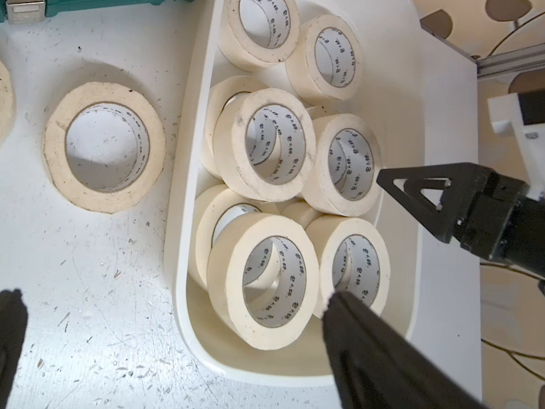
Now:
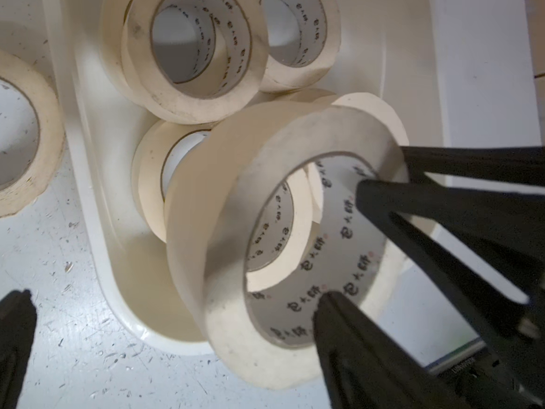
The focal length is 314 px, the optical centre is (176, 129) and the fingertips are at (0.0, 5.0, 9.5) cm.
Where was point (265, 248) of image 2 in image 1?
[276, 315]
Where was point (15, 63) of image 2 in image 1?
[148, 109]
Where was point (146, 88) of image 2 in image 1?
[234, 160]
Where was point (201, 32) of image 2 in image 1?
[262, 134]
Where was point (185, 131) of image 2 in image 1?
[239, 200]
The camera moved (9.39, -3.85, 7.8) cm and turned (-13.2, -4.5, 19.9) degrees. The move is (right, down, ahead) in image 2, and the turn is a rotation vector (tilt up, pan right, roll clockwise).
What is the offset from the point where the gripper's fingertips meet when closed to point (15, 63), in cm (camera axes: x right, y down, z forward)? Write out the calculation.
In image 1: (148, 109)
Lens distortion: small
Without the rotation = (148, 109) rotated by (13.2, 4.5, -19.9) degrees = (154, 43)
Disparity in x = 154 - 15 = 139 px
Pixels from centre = 154 - 176 = -22 px
Depth = (focal length × move right - pixels from centre × move ahead) / disparity = (314 × 9.39 - (-22) × 7.8) / 139 = (2948.46 - (-171.6)) / 139 = 3120.06 / 139 = 22.4 cm
Right of the camera ≈ -11.5 cm
Down from the camera ≈ -4.4 cm
From the fingertips = (right, down, depth) - fingertips = (-11.5, -4.4, 22.4) - (0.0, 5.0, 9.5) = (-11.5, -9.4, 12.9) cm
Between the fingers? no
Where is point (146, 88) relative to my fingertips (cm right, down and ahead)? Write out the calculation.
In image 1: (234, 160)
Lens distortion: small
Without the rotation = (234, 160) rotated by (13.2, 4.5, -19.9) degrees = (255, 62)
Disparity in x = 255 - 146 = 109 px
Pixels from centre = 255 - 176 = 79 px
Depth = (focal length × move right - pixels from centre × move ahead) / disparity = (314 × 9.39 - 79 × 7.8) / 109 = (2948.46 - 616.2) / 109 = 2332.26 / 109 = 21.4 cm
Right of the camera ≈ -2.0 cm
Down from the camera ≈ -2.6 cm
From the fingertips = (right, down, depth) - fingertips = (-2.0, -2.6, 21.4) - (0.0, 5.0, 9.5) = (-2.0, -7.6, 11.9) cm
Between the fingers? no
